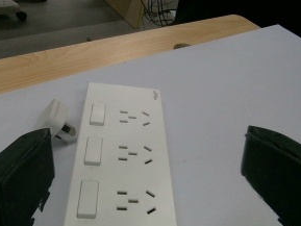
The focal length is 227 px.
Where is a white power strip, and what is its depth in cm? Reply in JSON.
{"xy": [122, 172], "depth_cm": 19.4}
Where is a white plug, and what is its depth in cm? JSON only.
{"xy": [56, 121], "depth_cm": 20.7}
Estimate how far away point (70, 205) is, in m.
0.171
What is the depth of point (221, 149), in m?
0.256
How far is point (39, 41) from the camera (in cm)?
145.2
